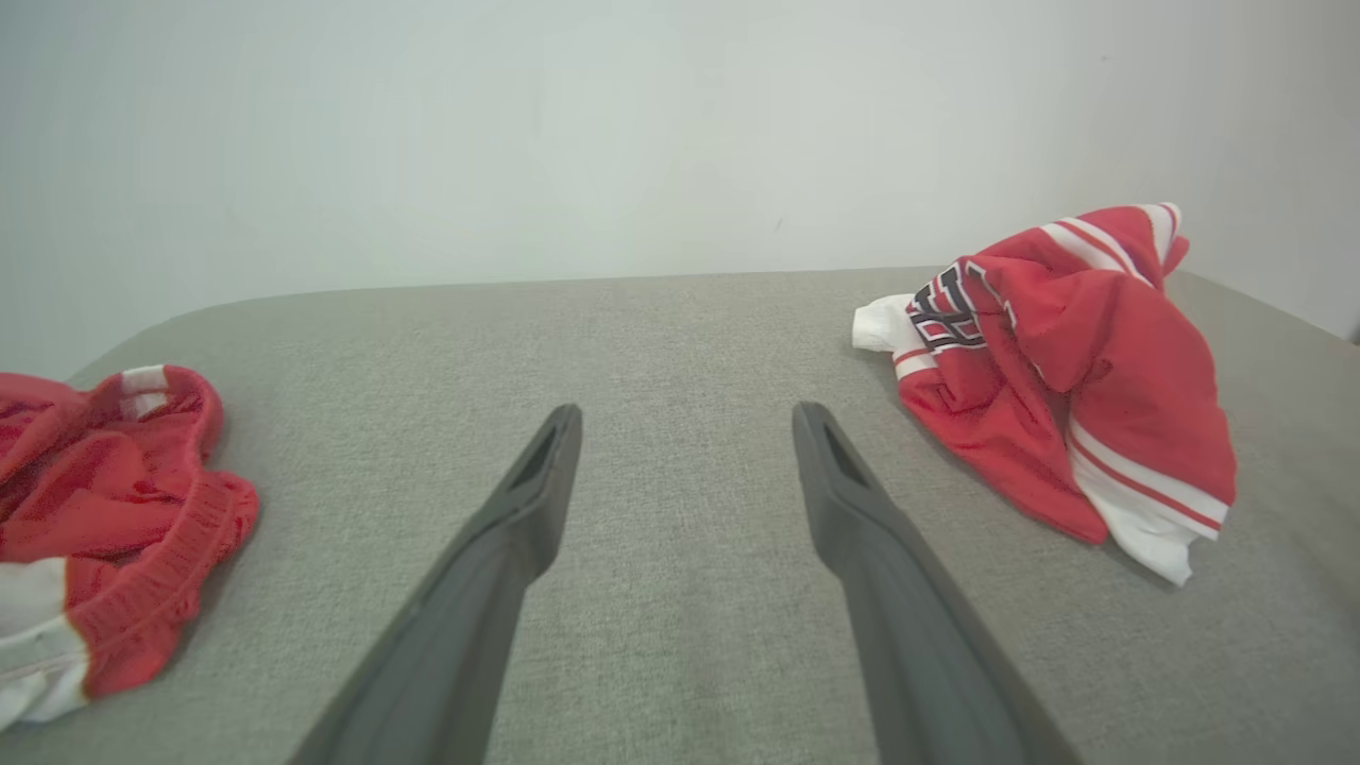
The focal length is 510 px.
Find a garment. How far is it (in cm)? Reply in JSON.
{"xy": [1074, 372], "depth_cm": 21.6}
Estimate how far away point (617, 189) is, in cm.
58.4
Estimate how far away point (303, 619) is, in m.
0.184
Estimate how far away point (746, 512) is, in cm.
22.7
